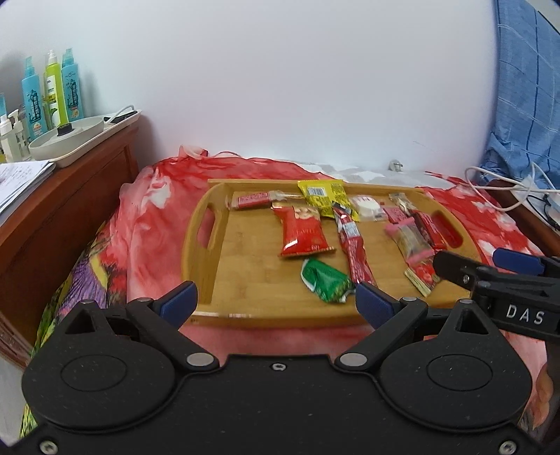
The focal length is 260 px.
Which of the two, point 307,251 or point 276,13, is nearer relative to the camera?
point 307,251

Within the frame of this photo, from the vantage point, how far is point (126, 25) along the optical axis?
0.406 m

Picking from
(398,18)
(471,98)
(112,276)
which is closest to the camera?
(112,276)

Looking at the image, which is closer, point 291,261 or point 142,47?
point 291,261

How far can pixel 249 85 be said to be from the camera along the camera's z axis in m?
0.526

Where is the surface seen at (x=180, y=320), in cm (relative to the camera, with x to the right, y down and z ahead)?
(-4.8, 4.9, 11.6)

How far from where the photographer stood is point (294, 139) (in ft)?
1.979

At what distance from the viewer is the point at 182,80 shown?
1.665 ft

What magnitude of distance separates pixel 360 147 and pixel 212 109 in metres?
0.371

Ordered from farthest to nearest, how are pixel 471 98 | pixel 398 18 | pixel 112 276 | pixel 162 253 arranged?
pixel 471 98 → pixel 398 18 → pixel 162 253 → pixel 112 276

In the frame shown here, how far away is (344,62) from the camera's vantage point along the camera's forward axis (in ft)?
1.620

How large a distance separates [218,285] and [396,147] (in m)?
0.571

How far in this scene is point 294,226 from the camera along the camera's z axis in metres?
0.292

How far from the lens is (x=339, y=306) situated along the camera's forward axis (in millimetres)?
221

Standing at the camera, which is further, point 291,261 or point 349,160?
point 349,160

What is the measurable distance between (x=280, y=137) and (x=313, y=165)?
11.0 centimetres

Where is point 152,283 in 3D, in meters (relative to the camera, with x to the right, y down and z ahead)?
(-0.141, 0.070, 0.262)

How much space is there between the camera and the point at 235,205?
0.371 metres

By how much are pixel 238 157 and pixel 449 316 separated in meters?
0.506

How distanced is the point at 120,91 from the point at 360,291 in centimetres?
67.3

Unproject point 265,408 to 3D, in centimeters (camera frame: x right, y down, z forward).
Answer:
(-0.3, 3.9, 4.4)

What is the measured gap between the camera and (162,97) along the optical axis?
52.6cm

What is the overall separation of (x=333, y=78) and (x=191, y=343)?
1.946 ft
